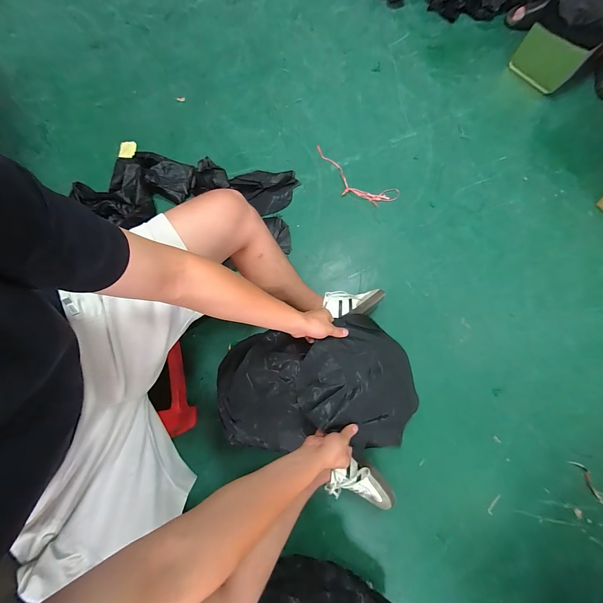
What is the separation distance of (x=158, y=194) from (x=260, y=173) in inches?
14.77

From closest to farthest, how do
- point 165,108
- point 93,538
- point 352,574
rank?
1. point 93,538
2. point 352,574
3. point 165,108

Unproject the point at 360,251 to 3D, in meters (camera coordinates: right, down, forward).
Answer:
(0.209, -0.178, 0.967)

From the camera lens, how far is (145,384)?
0.50 meters

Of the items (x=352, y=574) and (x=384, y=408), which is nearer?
(x=384, y=408)

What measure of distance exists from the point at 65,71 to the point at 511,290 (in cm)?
192.0

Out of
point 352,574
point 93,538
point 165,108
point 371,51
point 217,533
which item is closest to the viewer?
point 217,533

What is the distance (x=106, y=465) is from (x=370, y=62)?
1596 millimetres

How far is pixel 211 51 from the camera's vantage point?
1.21 metres

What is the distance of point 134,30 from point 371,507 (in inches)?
79.73

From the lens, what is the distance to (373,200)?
102.0 centimetres

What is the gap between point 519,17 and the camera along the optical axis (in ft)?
3.96

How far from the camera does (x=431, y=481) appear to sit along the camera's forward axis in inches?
31.87

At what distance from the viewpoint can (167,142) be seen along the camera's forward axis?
1.04 meters

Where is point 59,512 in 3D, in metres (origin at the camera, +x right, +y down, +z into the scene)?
(-0.336, 0.293, 0.377)

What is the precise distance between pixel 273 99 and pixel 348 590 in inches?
62.77

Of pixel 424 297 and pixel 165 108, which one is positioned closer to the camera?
pixel 424 297

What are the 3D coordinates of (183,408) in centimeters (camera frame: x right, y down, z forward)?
(-33.0, 29.7, 75.7)

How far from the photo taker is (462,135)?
43.42 inches

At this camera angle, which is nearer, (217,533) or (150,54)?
(217,533)

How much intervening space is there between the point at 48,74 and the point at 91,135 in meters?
0.34

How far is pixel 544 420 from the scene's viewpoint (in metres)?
0.85

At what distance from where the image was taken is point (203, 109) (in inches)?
43.40
